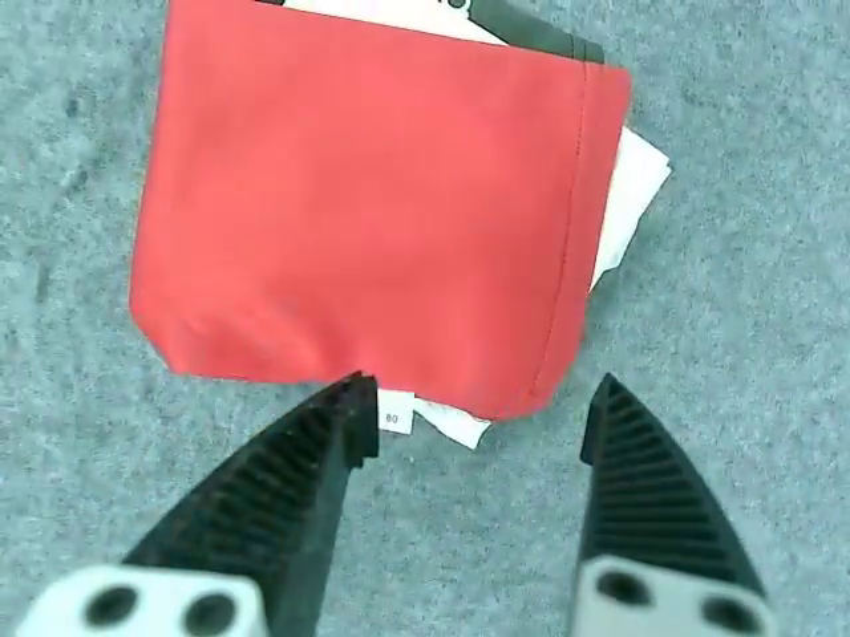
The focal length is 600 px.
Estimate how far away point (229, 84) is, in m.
0.203
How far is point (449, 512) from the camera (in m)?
0.308
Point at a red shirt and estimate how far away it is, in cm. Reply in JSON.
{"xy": [360, 214], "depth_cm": 21.2}
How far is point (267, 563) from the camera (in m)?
0.083
